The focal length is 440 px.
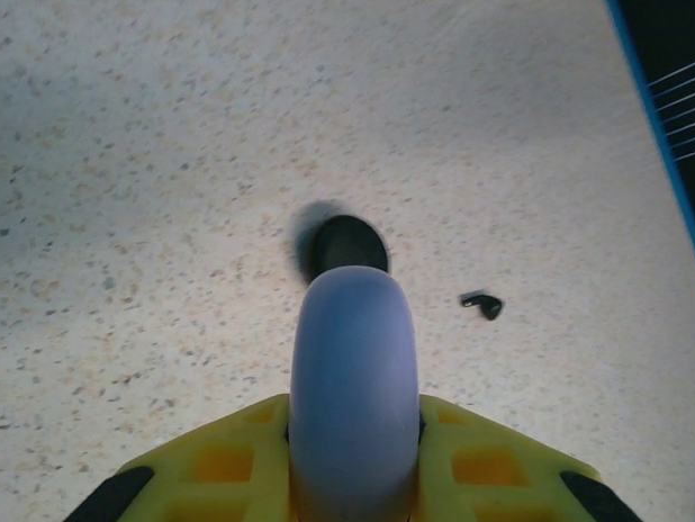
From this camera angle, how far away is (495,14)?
39.5cm

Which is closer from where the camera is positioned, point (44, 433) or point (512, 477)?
point (512, 477)

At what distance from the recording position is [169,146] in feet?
0.66

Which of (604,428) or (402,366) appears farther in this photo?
(604,428)

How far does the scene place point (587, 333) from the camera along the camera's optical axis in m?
0.37

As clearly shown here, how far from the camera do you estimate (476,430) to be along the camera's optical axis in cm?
7.2

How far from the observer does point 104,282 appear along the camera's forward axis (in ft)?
0.57

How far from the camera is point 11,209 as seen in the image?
16.2 centimetres

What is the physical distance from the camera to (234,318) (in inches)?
7.91

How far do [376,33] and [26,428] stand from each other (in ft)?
0.95

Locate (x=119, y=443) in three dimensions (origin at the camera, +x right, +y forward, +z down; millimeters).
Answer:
(-87, 166, 70)

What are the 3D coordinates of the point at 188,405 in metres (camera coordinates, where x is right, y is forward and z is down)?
(-0.066, 0.182, 0.060)

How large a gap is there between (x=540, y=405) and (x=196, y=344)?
0.25m

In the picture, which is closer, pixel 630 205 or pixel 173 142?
pixel 173 142

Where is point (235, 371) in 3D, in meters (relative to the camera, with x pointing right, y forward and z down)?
(-0.050, 0.196, 0.050)

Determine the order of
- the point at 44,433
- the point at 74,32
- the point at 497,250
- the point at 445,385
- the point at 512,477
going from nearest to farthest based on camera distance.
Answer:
the point at 512,477
the point at 44,433
the point at 74,32
the point at 445,385
the point at 497,250

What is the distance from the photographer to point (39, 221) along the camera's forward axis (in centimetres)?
16.6

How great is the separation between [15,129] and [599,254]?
0.44 meters

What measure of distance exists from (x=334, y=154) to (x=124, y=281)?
13.3 cm

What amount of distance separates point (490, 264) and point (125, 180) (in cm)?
23.8

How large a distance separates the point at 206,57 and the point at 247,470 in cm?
21.1

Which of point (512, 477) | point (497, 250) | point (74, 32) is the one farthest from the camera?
point (497, 250)

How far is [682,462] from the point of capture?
0.41 m
